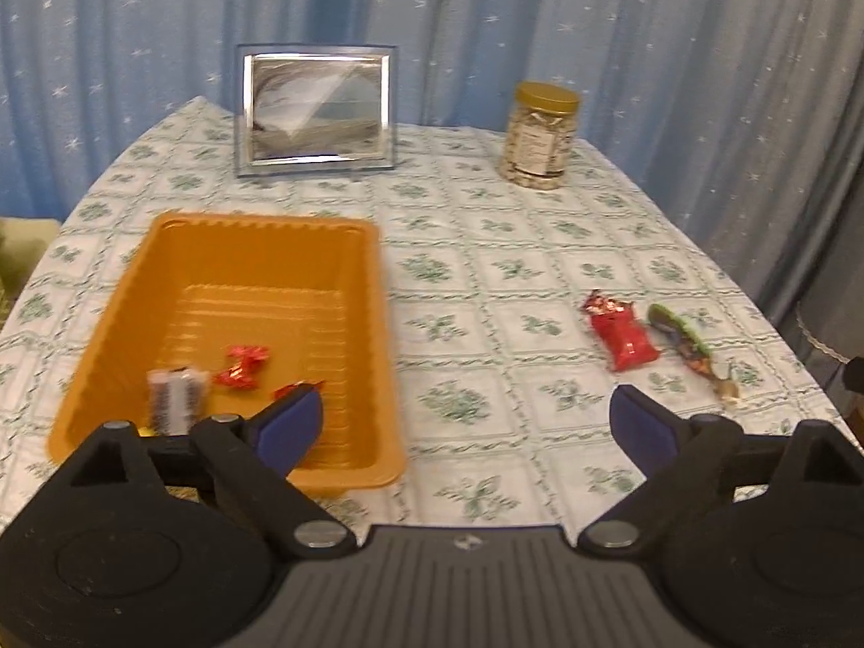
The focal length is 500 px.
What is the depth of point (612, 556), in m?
0.06
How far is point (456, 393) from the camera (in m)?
0.39
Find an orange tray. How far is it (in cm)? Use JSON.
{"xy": [210, 282], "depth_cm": 42.9}
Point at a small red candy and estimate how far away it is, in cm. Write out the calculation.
Location: (615, 325)
Opposite edges: (599, 337), (636, 319)
Size in the image = sqrt((636 - 599)^2 + (337 - 319)^2) = 41 px
True size: about 4.0 cm
Depth = focal length * true size / size in the image = 500 * 4.0 / 41 = 48.8 cm
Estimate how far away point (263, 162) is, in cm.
59.3
